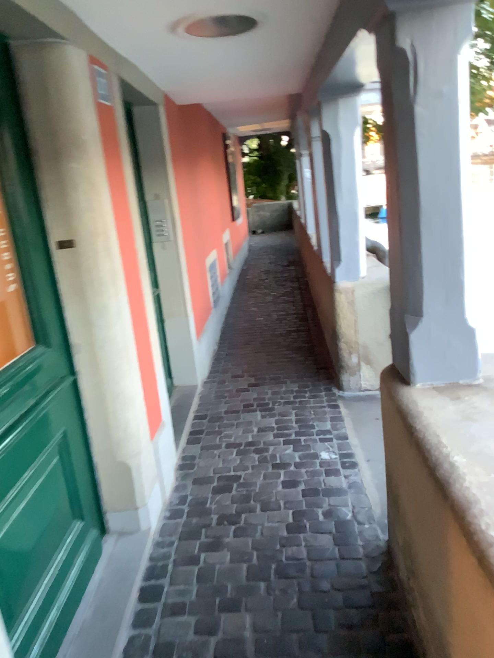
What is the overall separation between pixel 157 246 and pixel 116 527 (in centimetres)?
182

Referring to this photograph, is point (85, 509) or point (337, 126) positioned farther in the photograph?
point (337, 126)

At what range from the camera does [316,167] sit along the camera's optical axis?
3418mm

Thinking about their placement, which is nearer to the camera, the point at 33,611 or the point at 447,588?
the point at 447,588

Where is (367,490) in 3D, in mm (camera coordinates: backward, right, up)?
(-2521, 565, -783)

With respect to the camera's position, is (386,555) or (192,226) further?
(192,226)

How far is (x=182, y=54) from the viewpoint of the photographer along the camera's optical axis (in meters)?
2.59

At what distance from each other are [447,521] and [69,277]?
5.02ft

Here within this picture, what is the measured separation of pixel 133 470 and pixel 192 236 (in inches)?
90.2

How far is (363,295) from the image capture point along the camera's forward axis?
358 centimetres

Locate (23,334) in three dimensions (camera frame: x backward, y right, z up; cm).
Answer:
(-224, -92, -5)

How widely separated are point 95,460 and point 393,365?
126 cm

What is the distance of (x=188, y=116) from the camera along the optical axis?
4.08 meters

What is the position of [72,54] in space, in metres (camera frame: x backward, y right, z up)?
(-1.89, -0.60, 0.93)

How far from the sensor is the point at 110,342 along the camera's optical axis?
2.18 metres

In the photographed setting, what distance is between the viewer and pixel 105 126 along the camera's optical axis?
224 centimetres

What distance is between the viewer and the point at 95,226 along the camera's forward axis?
80.7 inches

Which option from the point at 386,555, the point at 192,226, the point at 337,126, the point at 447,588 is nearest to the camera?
the point at 447,588

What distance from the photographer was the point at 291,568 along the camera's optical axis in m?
2.05

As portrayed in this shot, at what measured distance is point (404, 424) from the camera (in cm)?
160

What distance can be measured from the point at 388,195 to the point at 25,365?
4.08 ft

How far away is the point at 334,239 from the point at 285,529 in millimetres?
1897

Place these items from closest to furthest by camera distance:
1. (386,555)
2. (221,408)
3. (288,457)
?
(386,555), (288,457), (221,408)
